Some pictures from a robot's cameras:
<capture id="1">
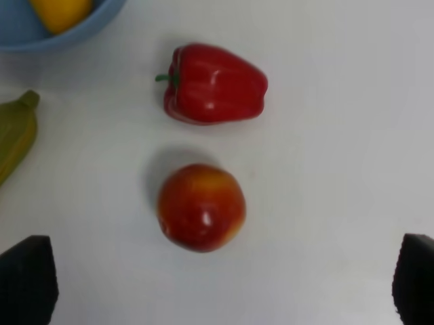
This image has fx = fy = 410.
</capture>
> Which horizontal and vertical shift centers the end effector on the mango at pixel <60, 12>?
Left 13cm, up 6cm
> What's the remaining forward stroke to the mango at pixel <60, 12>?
27cm
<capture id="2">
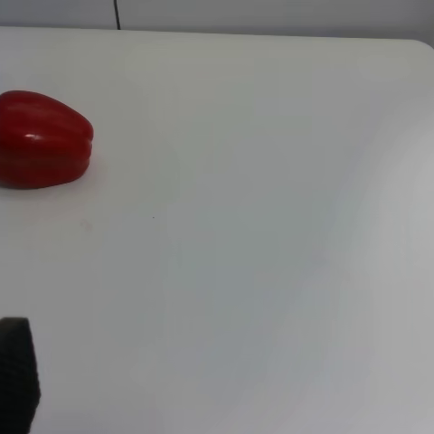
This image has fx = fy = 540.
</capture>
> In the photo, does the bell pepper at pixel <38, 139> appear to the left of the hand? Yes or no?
Yes
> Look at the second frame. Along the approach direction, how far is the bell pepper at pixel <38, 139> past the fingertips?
35cm
